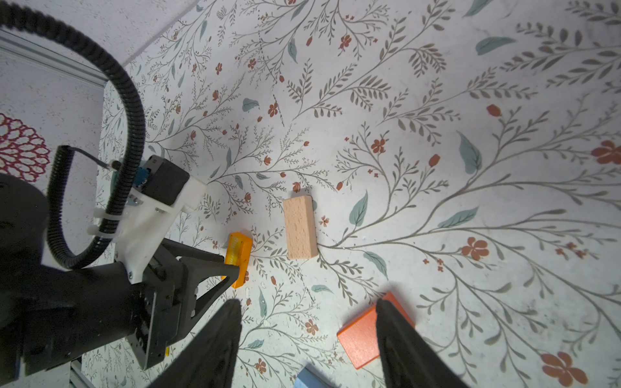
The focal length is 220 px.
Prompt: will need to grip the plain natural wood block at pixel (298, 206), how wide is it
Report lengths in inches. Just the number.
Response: 1.2

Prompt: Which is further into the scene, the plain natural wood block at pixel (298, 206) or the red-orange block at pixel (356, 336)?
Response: plain natural wood block

